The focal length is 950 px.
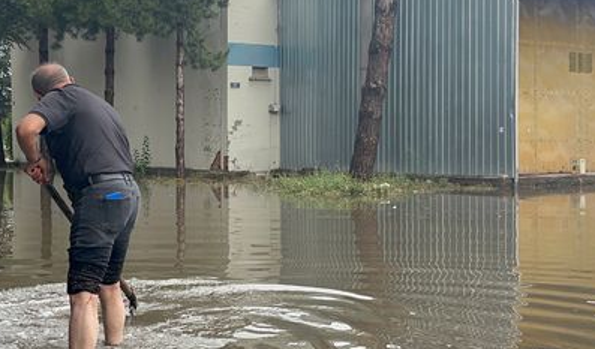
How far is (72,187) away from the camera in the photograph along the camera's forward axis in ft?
17.7

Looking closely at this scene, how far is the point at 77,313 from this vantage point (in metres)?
5.19

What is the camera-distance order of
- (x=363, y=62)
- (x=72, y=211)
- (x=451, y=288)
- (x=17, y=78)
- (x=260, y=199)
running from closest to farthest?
(x=72, y=211)
(x=451, y=288)
(x=260, y=199)
(x=363, y=62)
(x=17, y=78)

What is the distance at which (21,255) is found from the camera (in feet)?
32.9

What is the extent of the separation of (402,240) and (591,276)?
3092 mm

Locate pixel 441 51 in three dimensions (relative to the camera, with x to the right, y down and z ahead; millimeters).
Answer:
(3291, -2822, 22033)

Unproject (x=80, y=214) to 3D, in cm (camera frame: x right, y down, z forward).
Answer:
(-122, 23, 528)

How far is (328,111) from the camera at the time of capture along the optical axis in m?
24.3

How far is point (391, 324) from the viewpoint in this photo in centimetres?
645

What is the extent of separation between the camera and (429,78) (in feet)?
73.1

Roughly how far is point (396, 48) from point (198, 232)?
11895 millimetres

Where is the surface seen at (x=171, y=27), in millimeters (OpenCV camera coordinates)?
(-3212, -3753, 24072)

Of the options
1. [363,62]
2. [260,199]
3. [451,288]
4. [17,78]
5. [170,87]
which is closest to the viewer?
[451,288]

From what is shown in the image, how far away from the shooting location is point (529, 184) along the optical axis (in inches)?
851

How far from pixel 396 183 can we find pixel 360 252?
33.0 feet

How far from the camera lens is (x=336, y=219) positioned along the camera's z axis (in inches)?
539

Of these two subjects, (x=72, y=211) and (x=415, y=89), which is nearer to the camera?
(x=72, y=211)

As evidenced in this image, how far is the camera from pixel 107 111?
5.48m

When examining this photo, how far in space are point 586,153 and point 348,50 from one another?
21.4ft

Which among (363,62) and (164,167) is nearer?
(363,62)

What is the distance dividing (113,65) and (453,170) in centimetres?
1101

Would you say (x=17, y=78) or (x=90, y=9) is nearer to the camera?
(x=90, y=9)

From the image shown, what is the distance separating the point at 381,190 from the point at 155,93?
11398mm
